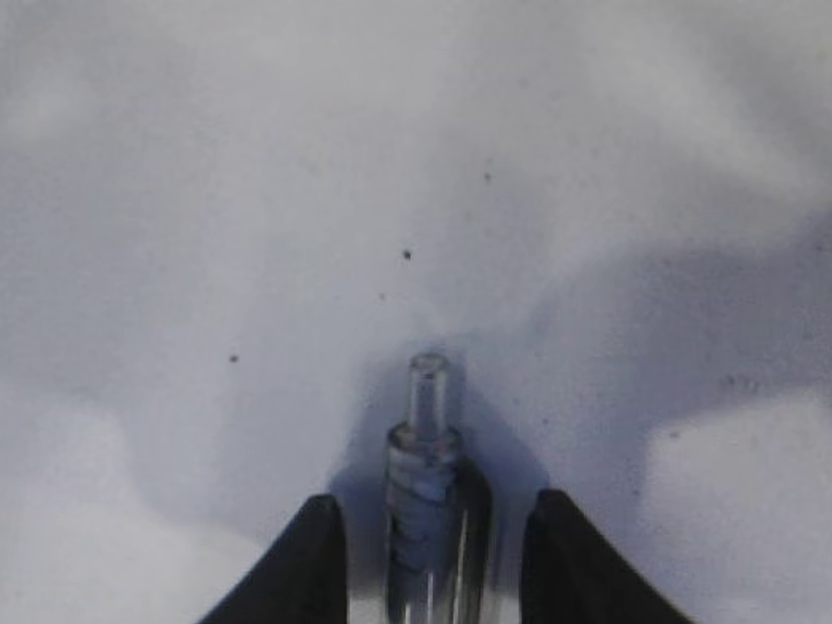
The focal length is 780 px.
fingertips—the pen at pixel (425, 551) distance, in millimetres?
10 millimetres

